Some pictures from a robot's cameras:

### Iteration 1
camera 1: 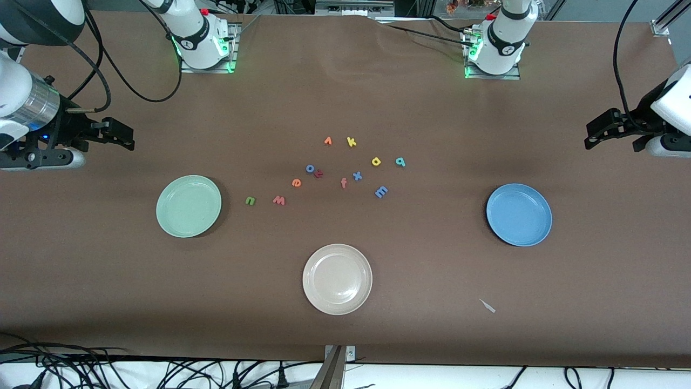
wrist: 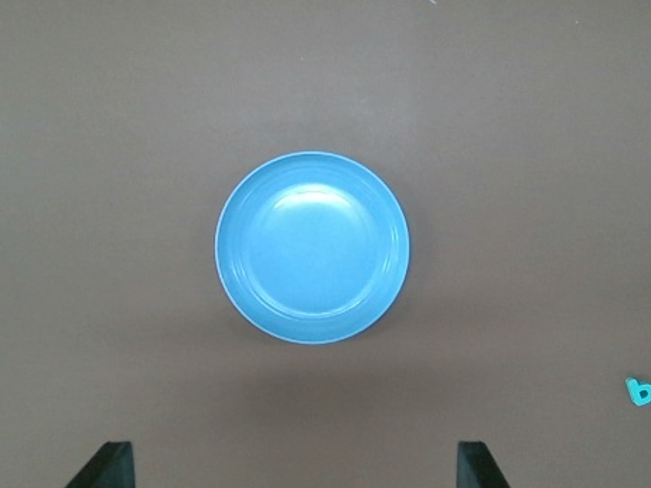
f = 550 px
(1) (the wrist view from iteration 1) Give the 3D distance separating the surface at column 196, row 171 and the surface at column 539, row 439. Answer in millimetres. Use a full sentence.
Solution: The Euclidean distance from the surface at column 196, row 171 to the surface at column 539, row 439 measures 472 millimeters.
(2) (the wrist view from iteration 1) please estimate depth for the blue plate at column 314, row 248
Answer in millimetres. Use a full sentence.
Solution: From the look of it, the blue plate at column 314, row 248 is 575 millimeters from the camera.

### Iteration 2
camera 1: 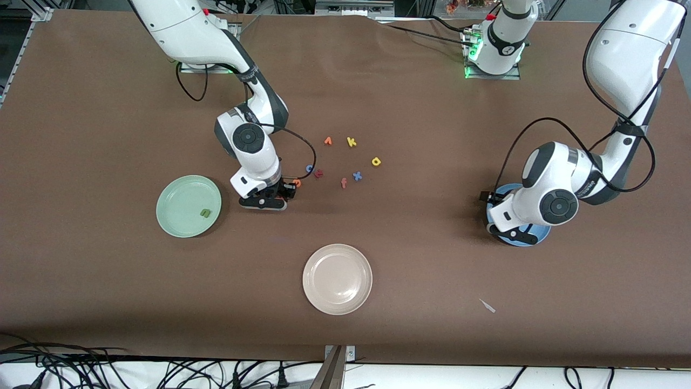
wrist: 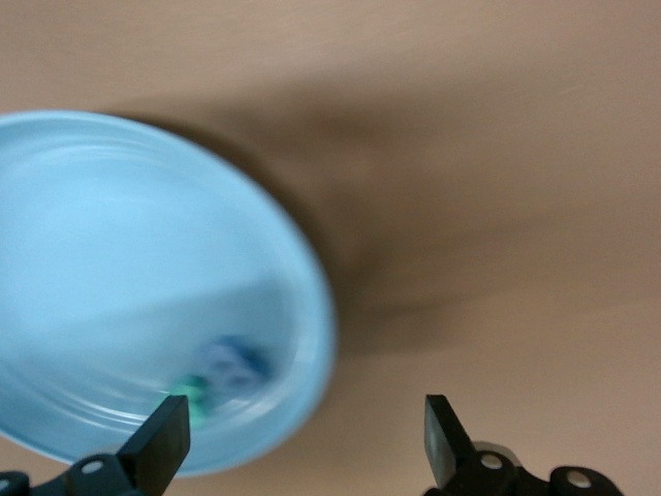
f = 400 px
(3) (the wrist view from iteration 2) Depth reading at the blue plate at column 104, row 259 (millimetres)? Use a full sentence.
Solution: Along the camera's viewing axis, the blue plate at column 104, row 259 is 186 millimeters out.
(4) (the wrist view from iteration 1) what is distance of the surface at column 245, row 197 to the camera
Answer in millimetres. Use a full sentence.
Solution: The surface at column 245, row 197 is at a depth of 558 millimeters.
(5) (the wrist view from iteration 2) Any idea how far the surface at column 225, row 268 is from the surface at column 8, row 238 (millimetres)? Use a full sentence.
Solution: The straight-line distance between the surface at column 225, row 268 and the surface at column 8, row 238 is 97 millimeters.
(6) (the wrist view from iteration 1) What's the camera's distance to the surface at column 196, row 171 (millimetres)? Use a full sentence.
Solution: The z-distance from the camera to the surface at column 196, row 171 is 574 millimeters.
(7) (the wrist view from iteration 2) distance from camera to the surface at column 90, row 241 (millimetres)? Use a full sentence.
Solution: Relative to the camera, the surface at column 90, row 241 sits at a depth of 182 millimeters.
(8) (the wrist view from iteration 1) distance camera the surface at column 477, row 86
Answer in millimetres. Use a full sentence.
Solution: From where the picture was taken, the surface at column 477, row 86 is about 566 millimeters away.
